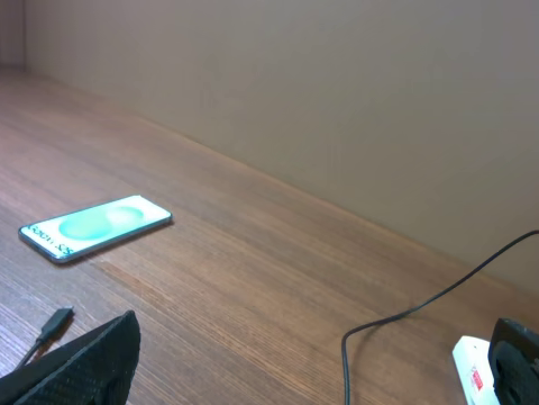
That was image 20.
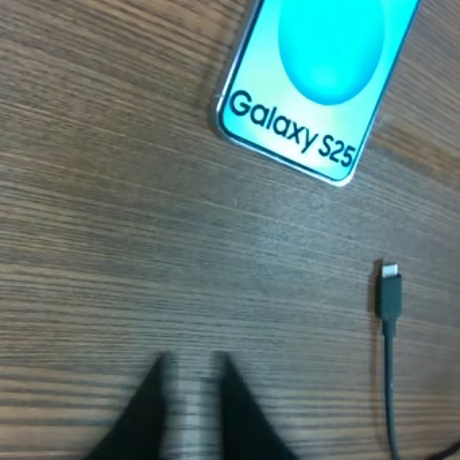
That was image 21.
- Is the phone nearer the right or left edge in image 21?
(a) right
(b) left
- (a) right
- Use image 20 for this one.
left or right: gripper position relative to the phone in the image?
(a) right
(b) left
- (a) right
